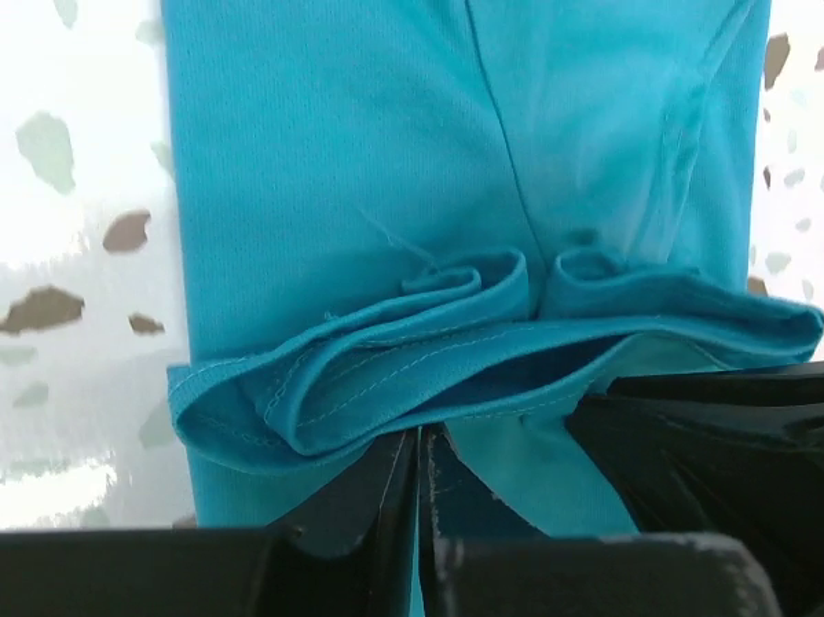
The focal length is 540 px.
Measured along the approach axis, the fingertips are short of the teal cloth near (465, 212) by 2 inches.
